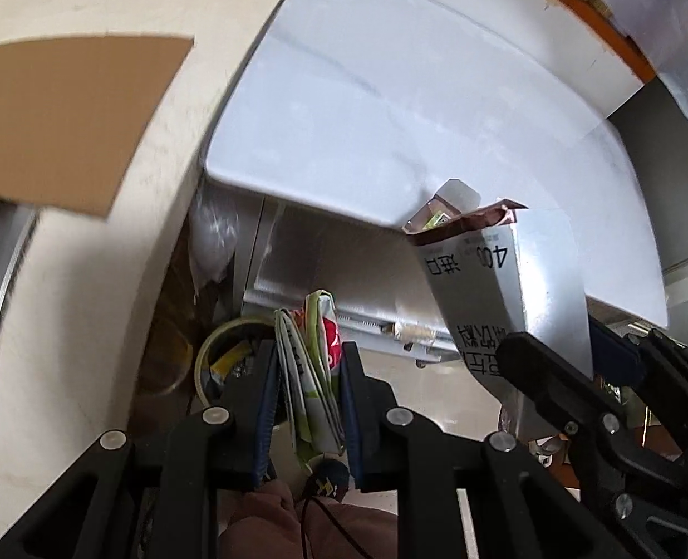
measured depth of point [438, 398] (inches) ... 40.5
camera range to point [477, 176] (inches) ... 10.9
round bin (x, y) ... [221, 348]
